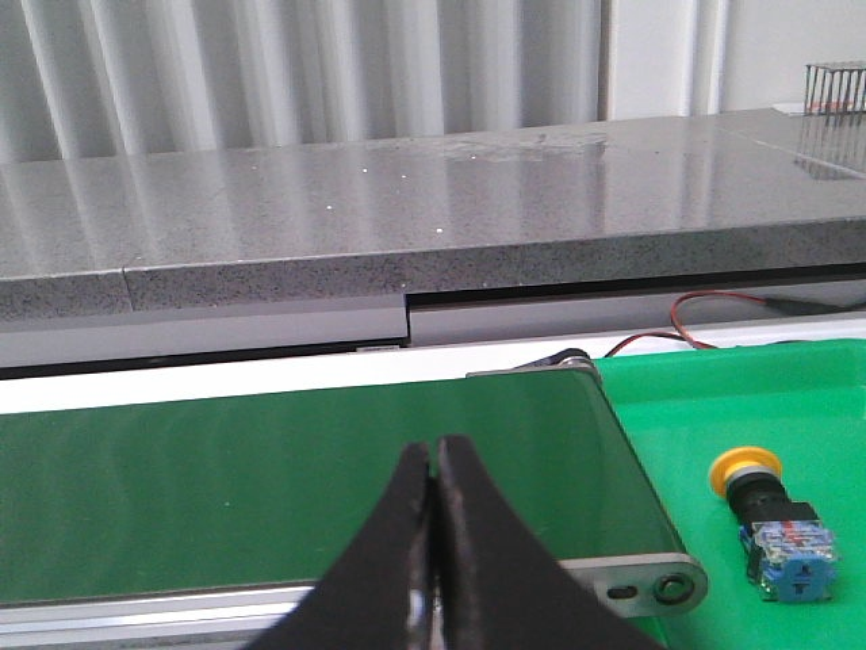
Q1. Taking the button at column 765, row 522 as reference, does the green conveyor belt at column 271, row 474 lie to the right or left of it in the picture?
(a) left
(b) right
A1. (a)

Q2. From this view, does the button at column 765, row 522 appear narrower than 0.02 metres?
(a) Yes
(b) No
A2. (b)

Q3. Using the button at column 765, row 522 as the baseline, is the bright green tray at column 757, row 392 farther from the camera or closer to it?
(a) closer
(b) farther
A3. (b)

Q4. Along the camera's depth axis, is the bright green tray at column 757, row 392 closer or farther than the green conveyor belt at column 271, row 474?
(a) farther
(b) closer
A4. (a)

